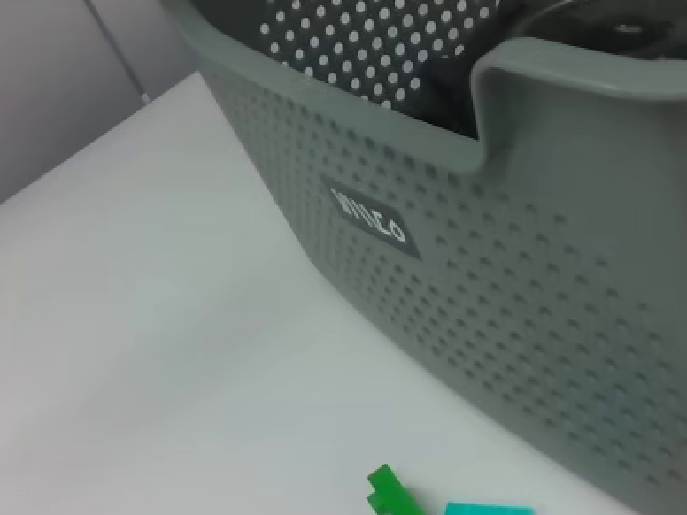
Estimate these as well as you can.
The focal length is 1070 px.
nearest to cam (the surface at [85, 450]|the green block at pixel [399, 505]): The green block at pixel [399, 505]
nearest to cam (the surface at [413, 144]|the surface at [243, 53]): The surface at [413, 144]
nearest to cam (the surface at [516, 461]|the surface at [216, 268]): The surface at [516, 461]
nearest to cam (the surface at [0, 441]|the surface at [615, 84]): The surface at [615, 84]
straight-line distance the green block at pixel [399, 505] to the surface at [0, 441]: 24.2 centimeters
